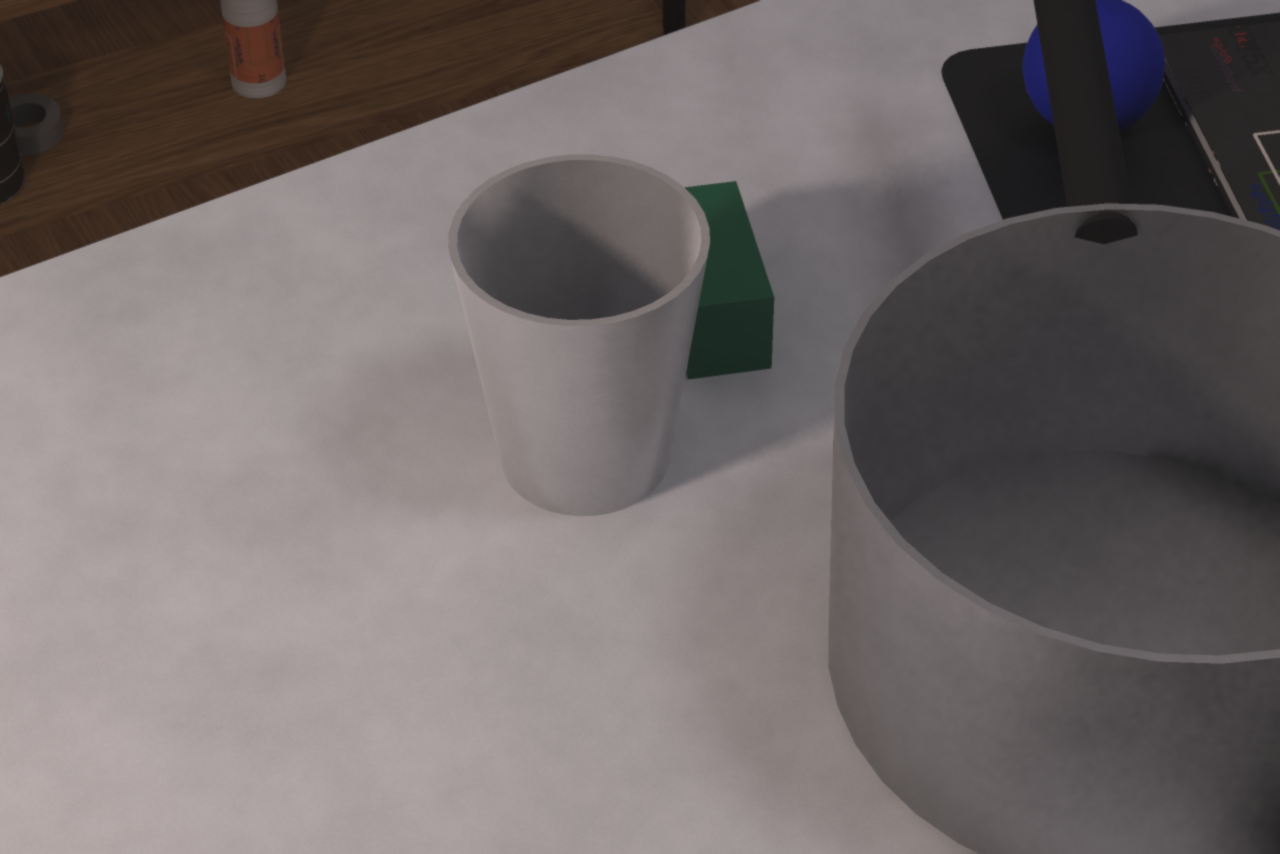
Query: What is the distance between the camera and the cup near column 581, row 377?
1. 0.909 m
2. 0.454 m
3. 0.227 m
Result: 1
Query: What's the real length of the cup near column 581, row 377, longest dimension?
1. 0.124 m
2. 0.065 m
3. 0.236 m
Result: 1
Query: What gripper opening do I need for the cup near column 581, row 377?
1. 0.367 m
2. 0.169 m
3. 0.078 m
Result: 3
